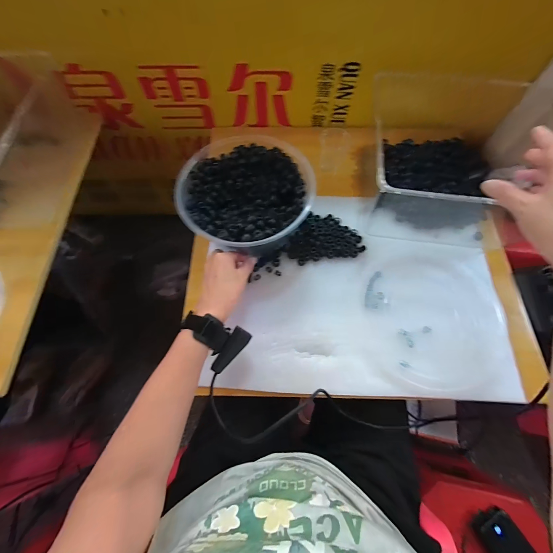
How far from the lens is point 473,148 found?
2.084 ft

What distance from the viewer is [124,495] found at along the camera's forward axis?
9.97 inches

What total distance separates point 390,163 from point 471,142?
23.5 centimetres

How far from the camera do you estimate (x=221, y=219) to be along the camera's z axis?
0.47m

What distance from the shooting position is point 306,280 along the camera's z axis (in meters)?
0.49

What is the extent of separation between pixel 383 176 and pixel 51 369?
4.405 ft

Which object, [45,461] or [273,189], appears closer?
[273,189]

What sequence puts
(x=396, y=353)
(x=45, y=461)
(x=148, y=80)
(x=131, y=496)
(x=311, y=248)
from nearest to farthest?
(x=131, y=496) < (x=396, y=353) < (x=311, y=248) < (x=148, y=80) < (x=45, y=461)

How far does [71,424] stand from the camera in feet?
2.91

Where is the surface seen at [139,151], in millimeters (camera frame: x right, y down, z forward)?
(-409, -373, 760)

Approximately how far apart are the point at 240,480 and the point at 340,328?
27.3cm

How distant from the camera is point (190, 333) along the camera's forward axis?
0.35 m

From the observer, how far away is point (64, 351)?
107.3cm

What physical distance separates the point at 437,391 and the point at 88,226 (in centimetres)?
148.8

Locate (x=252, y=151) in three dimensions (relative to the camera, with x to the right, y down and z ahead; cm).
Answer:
(-4.8, -24.8, 50.9)

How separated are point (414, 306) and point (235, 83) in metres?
0.59

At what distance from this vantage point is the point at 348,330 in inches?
17.87

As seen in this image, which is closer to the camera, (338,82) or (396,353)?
(396,353)

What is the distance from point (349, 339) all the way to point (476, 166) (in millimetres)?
540

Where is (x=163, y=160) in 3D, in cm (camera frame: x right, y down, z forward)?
(-35.3, -36.5, 79.9)

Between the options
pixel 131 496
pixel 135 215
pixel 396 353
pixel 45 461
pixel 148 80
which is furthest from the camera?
pixel 135 215

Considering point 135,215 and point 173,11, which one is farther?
point 135,215

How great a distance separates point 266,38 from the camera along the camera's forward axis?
22.79 inches
